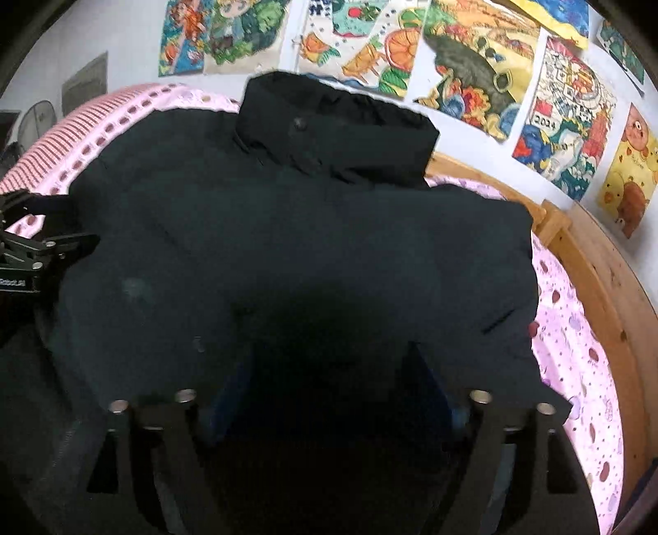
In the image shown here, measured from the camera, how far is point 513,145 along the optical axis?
40.9 centimetres

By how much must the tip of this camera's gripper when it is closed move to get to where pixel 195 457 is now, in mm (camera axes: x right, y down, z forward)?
(-35, 8, -84)

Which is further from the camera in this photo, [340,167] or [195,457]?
[340,167]

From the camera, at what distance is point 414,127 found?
24.6cm

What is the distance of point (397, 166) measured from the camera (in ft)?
0.845

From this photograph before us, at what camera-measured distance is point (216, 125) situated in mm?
252

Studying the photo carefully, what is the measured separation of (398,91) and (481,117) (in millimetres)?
195

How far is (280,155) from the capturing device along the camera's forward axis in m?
0.268

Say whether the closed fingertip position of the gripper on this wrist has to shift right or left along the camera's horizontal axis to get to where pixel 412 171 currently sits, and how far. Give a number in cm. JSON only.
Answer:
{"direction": "right", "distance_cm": 9.1}

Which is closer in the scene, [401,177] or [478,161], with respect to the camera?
[401,177]

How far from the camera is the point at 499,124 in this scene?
394 mm

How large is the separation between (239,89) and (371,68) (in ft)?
1.158

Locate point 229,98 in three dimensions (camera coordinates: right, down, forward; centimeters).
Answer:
(-17.7, -31.5, 33.7)

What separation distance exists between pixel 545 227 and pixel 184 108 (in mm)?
728

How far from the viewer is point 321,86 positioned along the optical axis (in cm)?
25.4

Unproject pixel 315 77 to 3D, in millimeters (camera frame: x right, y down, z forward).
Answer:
(-37, -470, 457)

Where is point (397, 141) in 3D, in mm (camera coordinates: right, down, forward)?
(72, -148, 240)

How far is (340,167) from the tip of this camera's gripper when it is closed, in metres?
0.212

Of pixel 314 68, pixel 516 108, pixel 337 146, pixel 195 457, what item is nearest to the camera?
pixel 195 457

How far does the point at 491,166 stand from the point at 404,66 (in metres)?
0.302

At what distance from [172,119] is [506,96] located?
0.626 meters

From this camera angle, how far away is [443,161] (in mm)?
453

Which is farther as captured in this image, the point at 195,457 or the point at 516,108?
the point at 516,108

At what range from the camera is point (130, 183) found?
17.6 cm

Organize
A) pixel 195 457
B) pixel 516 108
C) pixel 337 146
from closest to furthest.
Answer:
pixel 195 457, pixel 337 146, pixel 516 108

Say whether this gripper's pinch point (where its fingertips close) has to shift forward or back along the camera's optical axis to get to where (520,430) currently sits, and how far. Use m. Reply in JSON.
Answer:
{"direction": "back", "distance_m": 0.079}

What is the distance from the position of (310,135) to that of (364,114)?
82 millimetres
